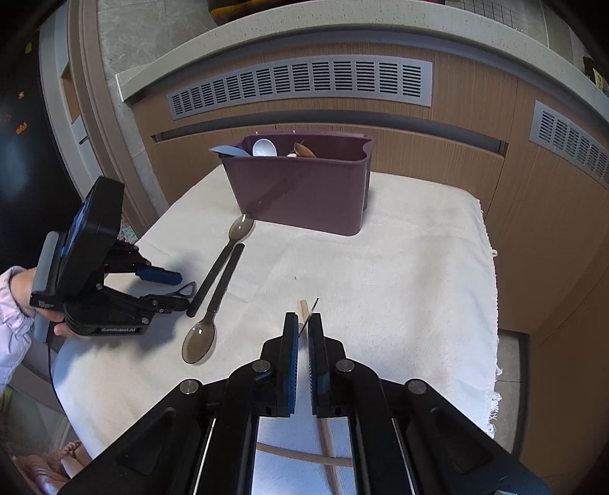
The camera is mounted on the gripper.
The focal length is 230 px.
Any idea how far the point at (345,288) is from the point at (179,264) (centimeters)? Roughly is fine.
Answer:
Approx. 22 centimeters.
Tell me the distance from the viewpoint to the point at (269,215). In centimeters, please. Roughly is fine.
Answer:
Approx. 31 centimeters.
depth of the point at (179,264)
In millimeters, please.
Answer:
Approx. 289 millimeters.
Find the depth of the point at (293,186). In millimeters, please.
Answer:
Approx. 260 millimeters.
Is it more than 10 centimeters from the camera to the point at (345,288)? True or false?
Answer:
True.
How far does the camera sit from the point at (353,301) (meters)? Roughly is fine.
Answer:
Approx. 0.22 meters.
